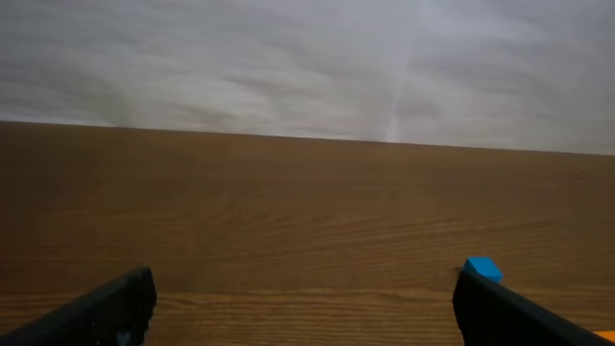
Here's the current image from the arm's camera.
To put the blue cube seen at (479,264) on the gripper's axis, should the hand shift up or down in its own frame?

down

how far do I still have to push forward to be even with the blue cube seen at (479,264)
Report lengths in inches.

7.6 in

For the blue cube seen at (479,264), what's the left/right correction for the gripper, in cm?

right by 17.8 cm

